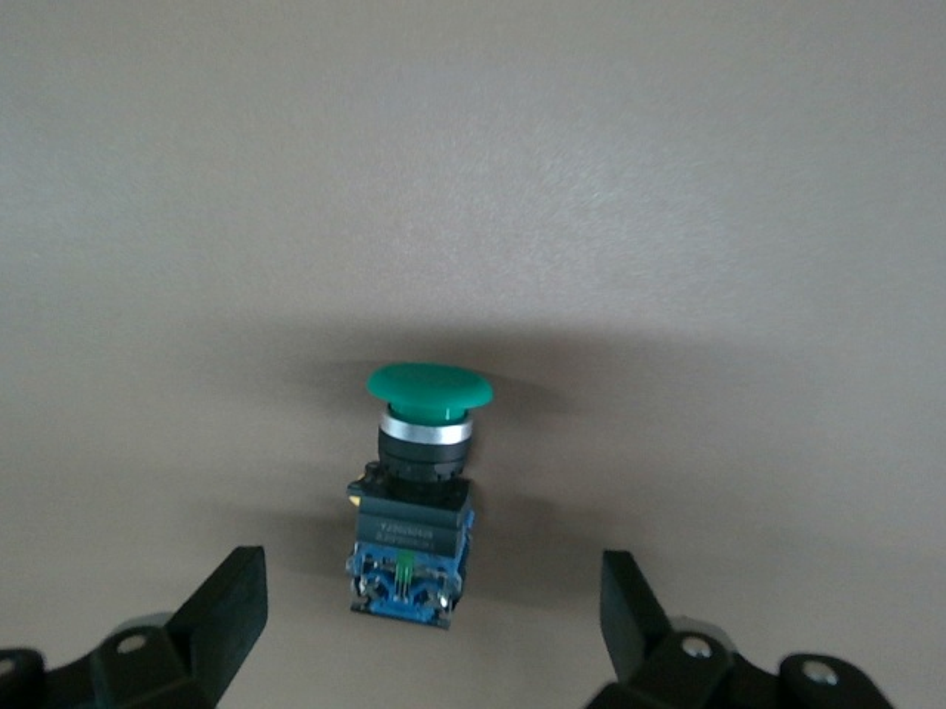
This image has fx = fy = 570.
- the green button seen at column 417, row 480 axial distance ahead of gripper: 2 cm
